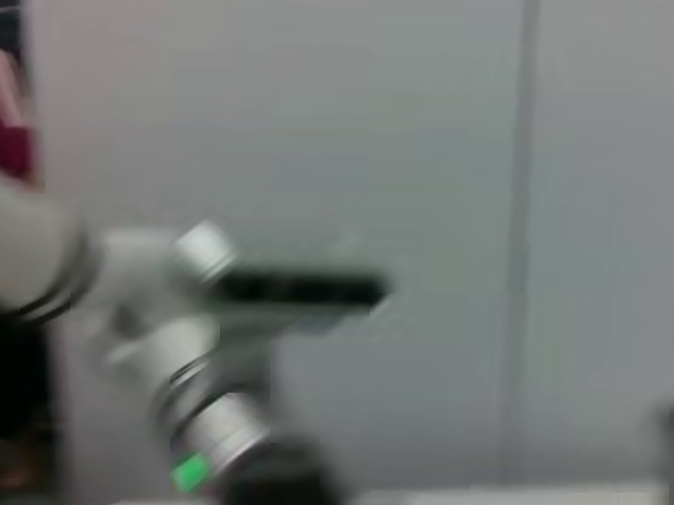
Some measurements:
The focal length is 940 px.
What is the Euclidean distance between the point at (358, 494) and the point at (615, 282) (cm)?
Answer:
28.3 cm
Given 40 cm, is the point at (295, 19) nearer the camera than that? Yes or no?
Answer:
no
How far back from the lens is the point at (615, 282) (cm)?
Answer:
76.9 cm
